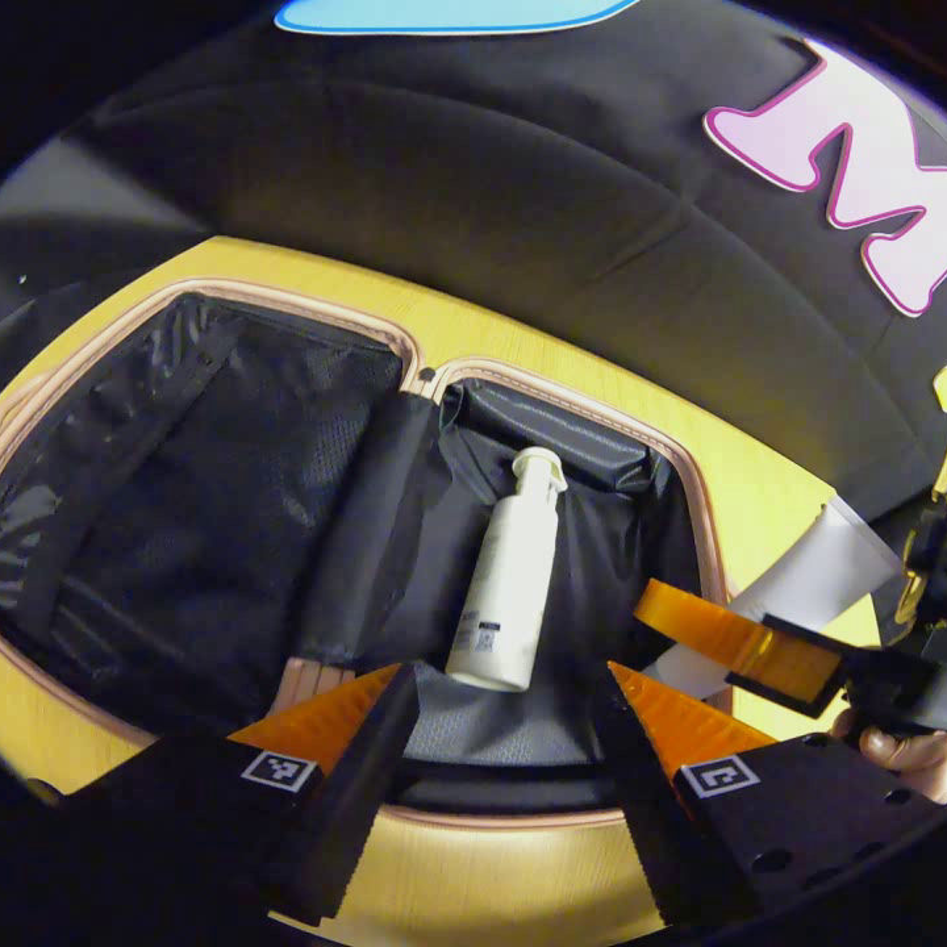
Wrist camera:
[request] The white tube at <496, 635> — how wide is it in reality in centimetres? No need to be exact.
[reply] about 4 cm
